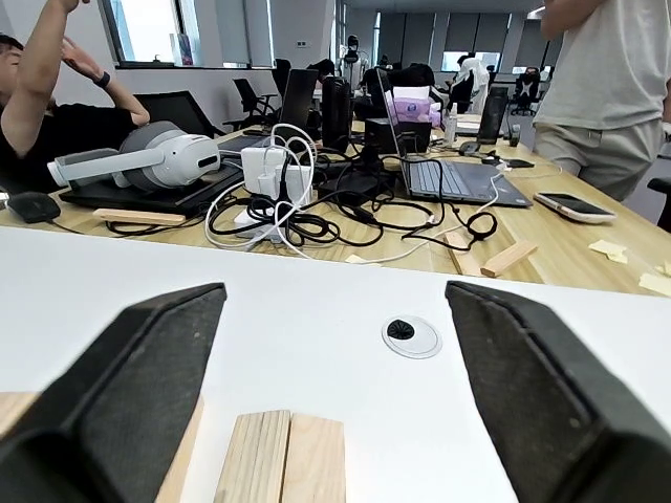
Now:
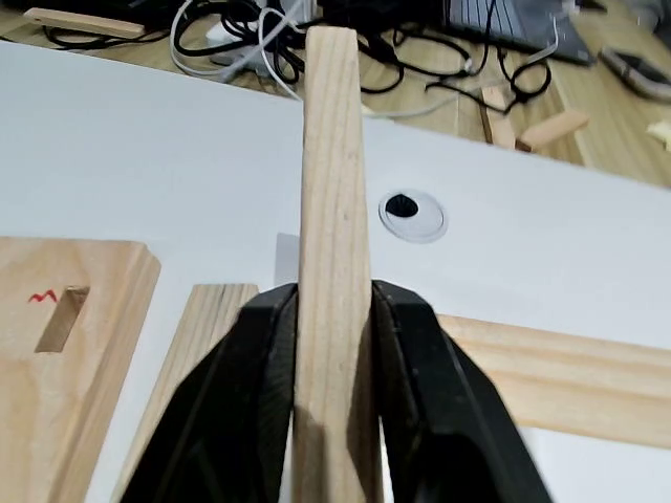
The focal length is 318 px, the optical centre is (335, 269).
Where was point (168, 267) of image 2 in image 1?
[209, 403]
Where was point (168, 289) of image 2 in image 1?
[210, 424]
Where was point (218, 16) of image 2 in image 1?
[243, 206]
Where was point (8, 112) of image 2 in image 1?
[76, 287]
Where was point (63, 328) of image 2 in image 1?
hidden
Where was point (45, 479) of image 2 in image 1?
out of view
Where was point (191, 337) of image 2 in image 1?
[237, 463]
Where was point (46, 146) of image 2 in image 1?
[108, 311]
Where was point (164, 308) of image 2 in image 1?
[207, 442]
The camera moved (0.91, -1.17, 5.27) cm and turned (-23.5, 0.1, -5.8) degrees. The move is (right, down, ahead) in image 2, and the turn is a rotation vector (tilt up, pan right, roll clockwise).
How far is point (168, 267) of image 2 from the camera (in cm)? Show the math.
In image 1: (209, 403)
Lens distortion: small
Corrected for the turn = (209, 403) rotated by (23.5, -0.1, 5.8) degrees = (212, 253)
Disparity in x = 212 - 168 = 44 px
Pixels from centre = 212 - 335 = -123 px
Depth = (focal length * move right - pixels from centre * move ahead) / disparity = (318 * 0.91 - (-123) * 5.27) / 44 = (289.38 - (-648.21)) / 44 = 937.59 / 44 = 21.3 cm
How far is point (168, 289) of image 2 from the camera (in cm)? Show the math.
In image 1: (210, 424)
Lens distortion: small
Corrected for the turn = (210, 424) rotated by (23.5, -0.1, 5.8) degrees = (214, 271)
Disparity in x = 214 - 168 = 46 px
Pixels from centre = 214 - 335 = -121 px
Depth = (focal length * move right - pixels from centre * move ahead) / disparity = (318 * 0.91 - (-121) * 5.27) / 46 = (289.38 - (-637.67)) / 46 = 927.05 / 46 = 20.2 cm
